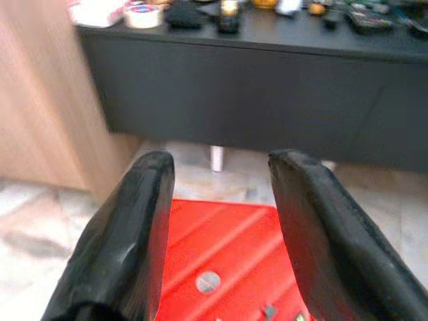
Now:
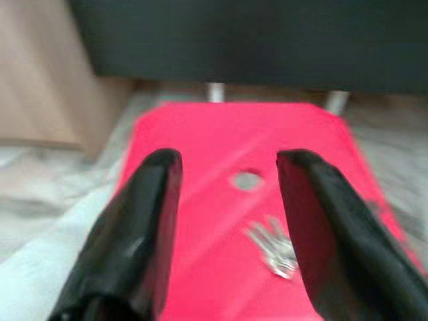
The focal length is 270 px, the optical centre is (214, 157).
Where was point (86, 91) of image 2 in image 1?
[99, 146]
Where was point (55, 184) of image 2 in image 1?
[65, 225]
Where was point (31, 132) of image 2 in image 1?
[48, 179]
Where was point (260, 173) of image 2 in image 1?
[220, 274]
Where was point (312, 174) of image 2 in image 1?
on the gripper
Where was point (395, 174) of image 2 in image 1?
hidden
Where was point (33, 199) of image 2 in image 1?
[44, 239]
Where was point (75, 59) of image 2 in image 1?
[91, 120]
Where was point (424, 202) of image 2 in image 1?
hidden
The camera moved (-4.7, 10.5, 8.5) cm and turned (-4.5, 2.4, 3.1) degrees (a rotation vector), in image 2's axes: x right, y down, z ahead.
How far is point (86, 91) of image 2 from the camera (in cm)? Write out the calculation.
In image 1: (99, 146)
Lens distortion: small
Without the rotation = (99, 146) rotated by (4.5, -2.4, -3.1) degrees = (84, 131)
Parallax in y = 131 - 91 = 40 px
Pixels from centre = 131 - 157 = -26 px
Depth = (focal length * move down - pixels from centre * move ahead) / parallax = (270 * 10.5 - (-26) * 8.5) / 40 = (2835 - (-221)) / 40 = 3056 / 40 = 76.4 cm
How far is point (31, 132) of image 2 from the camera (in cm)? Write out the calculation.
In image 1: (48, 179)
Lens distortion: small
Without the rotation = (48, 179) rotated by (4.5, -2.4, -3.1) degrees = (34, 168)
Parallax in y = 168 - 132 = 36 px
Pixels from centre = 168 - 157 = 11 px
Depth = (focal length * move down - pixels from centre * move ahead) / parallax = (270 * 10.5 - 11 * 8.5) / 36 = (2835 - 93.5) / 36 = 2741.5 / 36 = 76.2 cm
